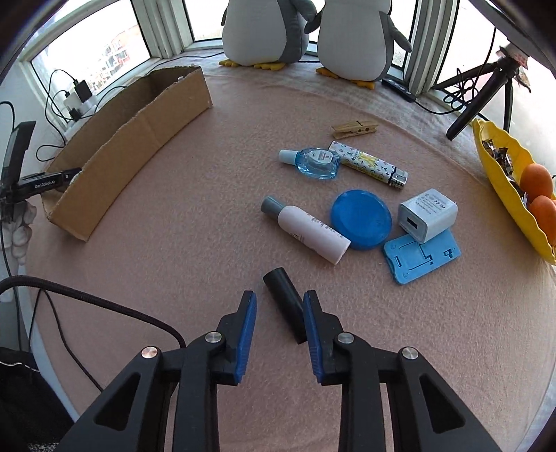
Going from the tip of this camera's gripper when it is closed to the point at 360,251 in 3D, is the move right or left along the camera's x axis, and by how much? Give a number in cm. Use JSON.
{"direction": "right", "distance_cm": 6.2}

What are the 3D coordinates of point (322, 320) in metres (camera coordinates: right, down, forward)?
(0.020, 0.035, 0.092)

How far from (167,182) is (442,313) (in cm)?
28.8

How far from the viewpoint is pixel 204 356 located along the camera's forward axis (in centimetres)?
6.7

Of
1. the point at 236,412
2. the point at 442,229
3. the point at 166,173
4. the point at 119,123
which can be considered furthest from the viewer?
the point at 119,123

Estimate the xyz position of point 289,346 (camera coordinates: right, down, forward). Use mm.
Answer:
(7, 71, 135)

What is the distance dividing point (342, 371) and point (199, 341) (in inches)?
2.17

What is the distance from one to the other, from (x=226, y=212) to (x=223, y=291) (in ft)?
0.221

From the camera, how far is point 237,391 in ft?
0.403

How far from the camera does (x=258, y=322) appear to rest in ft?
0.469

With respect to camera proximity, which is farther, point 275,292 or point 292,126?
point 292,126

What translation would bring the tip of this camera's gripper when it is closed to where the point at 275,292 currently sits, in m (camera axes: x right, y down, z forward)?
(-0.004, -0.003, 0.009)

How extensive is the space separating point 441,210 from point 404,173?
5.9cm

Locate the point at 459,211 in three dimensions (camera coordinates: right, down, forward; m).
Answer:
(0.190, -0.032, 0.166)

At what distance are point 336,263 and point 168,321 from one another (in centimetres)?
13.6

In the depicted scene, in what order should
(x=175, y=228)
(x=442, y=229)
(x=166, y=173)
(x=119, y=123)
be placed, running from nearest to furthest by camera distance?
(x=442, y=229) < (x=175, y=228) < (x=166, y=173) < (x=119, y=123)

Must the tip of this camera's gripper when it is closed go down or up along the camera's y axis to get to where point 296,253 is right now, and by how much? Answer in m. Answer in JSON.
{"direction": "up", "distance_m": 0.028}

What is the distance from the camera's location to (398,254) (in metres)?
0.151

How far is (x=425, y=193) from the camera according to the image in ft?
0.504

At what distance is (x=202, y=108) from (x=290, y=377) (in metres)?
0.317

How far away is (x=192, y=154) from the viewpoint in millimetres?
212

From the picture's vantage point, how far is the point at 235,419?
11.4 centimetres

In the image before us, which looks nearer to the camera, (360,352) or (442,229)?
(360,352)

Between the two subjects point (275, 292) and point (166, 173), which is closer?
point (275, 292)

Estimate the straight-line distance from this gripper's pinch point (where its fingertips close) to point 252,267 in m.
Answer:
0.040

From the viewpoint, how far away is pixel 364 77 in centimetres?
24.8

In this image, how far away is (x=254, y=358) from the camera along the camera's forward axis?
13.3 centimetres
